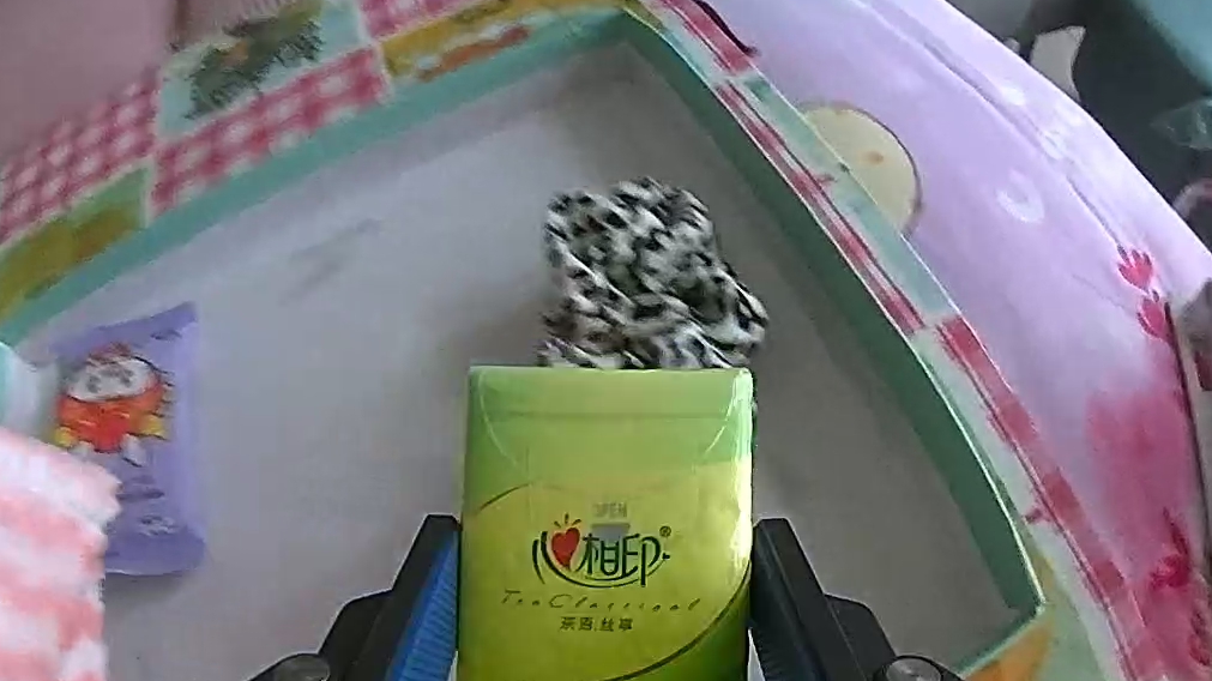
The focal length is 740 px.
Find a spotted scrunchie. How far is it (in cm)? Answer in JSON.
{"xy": [652, 269], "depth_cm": 17.8}
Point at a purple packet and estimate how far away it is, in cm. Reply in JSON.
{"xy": [137, 441], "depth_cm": 19.7}
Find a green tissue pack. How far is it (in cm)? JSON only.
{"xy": [607, 561], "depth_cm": 10.4}
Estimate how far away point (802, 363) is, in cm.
19.0
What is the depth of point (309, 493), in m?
0.20
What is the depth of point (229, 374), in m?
0.22
